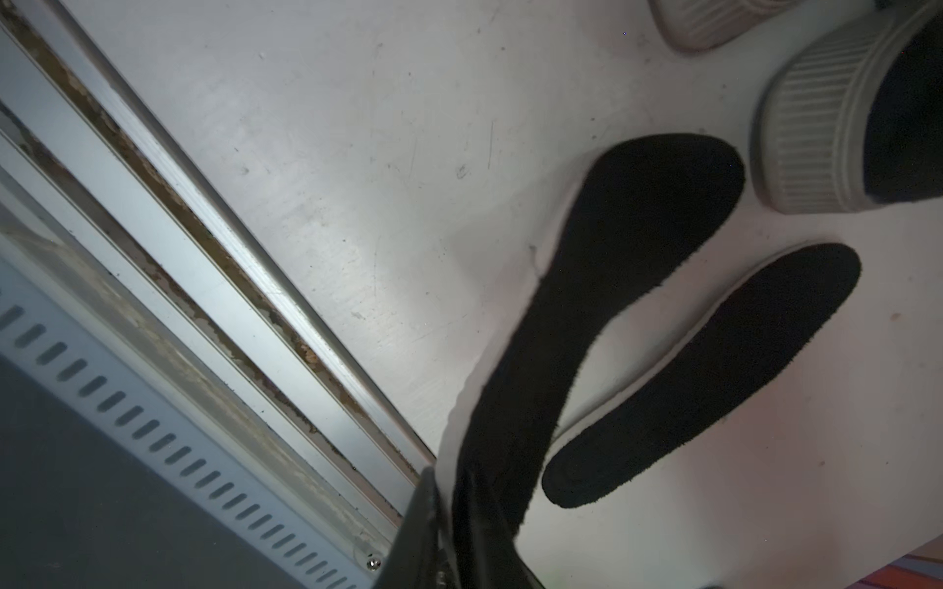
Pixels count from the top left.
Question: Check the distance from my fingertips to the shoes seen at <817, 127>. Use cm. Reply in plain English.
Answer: About 20.3 cm from the shoes seen at <817, 127>.

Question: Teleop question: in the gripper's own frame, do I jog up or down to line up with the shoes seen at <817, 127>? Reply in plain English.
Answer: Go up.

